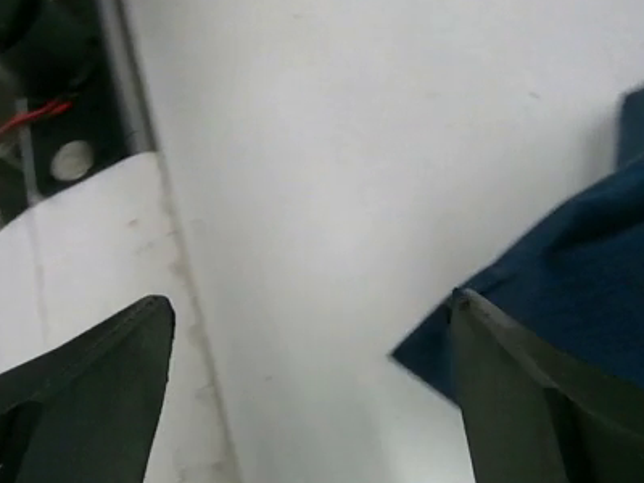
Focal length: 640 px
How far does the camera sit from the spot at (118, 163)?
Answer:
about 41 cm
Depth difference? the spot at (208, 240) vs. the spot at (456, 330).
Answer:
about 22 cm
Report the point-to-point distance between the spot at (161, 226) and the spot at (118, 163).
Answer:
about 6 cm
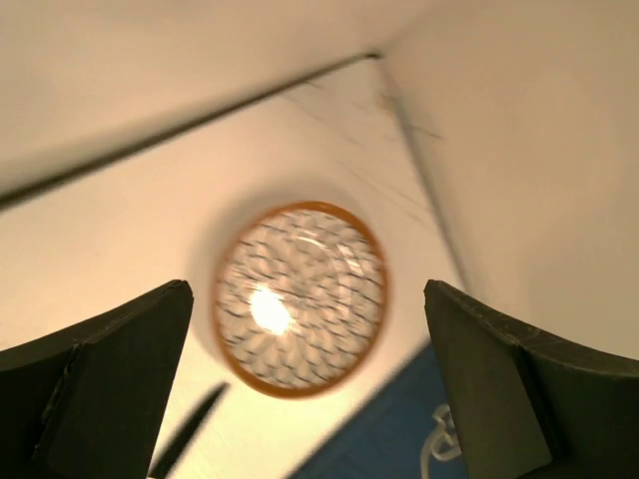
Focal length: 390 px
How far does the camera sit from the spot at (156, 250)?
Answer:
about 37 cm
Report the point-to-point distance between the spot at (193, 410) and the spot at (482, 400).
Answer:
about 36 cm
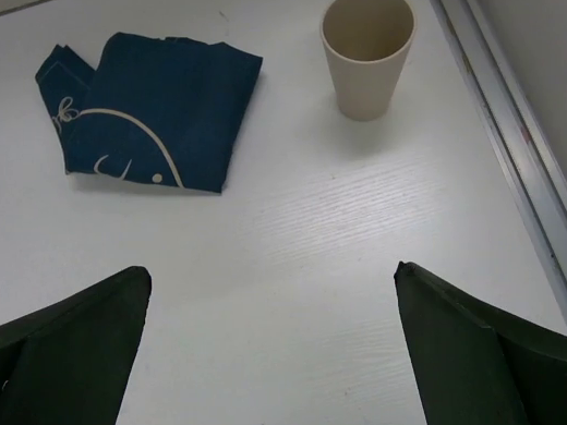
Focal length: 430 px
How far does the camera sit from the spot at (521, 5)?
Answer:
about 50 cm
Report the point-to-point distance between the spot at (224, 202) and the spot at (521, 5).
Answer:
about 42 cm
